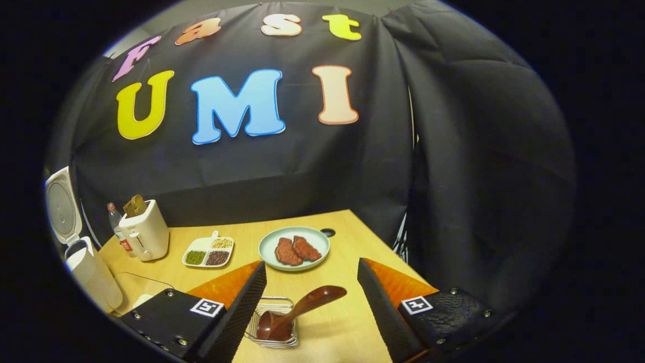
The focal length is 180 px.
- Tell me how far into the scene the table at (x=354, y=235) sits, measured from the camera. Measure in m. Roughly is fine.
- 0.53 meters.
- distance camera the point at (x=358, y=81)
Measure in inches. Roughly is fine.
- 25 inches.
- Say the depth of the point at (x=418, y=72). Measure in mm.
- 596 millimeters.
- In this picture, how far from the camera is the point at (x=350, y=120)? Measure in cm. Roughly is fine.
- 67 centimeters.
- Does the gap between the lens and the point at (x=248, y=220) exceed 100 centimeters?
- No.
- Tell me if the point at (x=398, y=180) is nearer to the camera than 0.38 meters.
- No.
